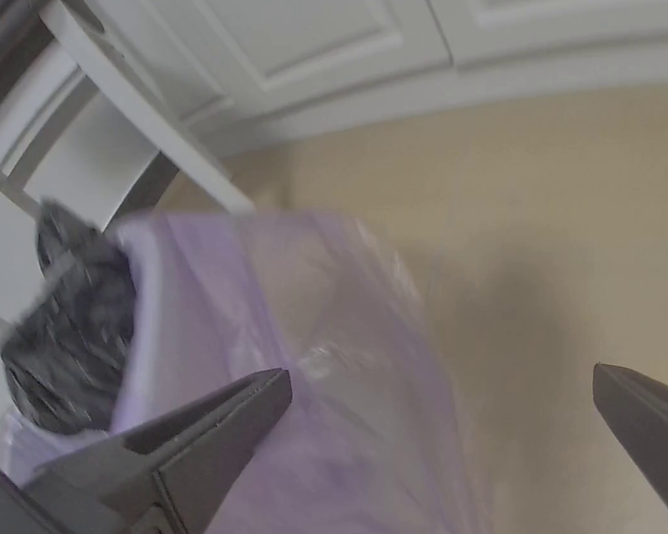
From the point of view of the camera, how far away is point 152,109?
326 millimetres

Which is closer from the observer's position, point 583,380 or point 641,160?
point 583,380

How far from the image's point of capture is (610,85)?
282 mm

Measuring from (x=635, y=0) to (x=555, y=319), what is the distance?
0.352m

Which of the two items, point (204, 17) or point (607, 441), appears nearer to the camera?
point (607, 441)

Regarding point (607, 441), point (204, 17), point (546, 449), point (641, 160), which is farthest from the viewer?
point (204, 17)

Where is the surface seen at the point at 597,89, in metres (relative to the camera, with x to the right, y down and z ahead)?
(0.334, -0.227, 0.296)

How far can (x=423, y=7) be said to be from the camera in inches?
12.31

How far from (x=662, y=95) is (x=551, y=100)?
5.91 inches

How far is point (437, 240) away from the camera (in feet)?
1.148

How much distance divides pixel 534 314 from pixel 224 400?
0.848ft

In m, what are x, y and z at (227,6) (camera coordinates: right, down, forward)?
(-0.193, -0.385, 0.423)

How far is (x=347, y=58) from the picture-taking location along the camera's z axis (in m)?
0.431

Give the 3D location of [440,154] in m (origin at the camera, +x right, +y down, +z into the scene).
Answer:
(0.140, -0.152, 0.412)

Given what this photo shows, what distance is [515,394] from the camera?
0.233 m

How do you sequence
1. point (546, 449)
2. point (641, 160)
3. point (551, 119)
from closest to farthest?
point (546, 449) → point (641, 160) → point (551, 119)

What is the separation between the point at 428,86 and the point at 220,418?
1.597ft

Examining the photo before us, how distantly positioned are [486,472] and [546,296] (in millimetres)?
155

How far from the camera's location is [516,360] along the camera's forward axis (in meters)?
0.244

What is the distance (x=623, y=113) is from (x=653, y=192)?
0.129m

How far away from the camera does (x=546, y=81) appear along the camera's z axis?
0.327 meters

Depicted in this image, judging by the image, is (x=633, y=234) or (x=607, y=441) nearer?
(x=607, y=441)

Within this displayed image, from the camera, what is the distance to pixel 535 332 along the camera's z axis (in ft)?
0.797
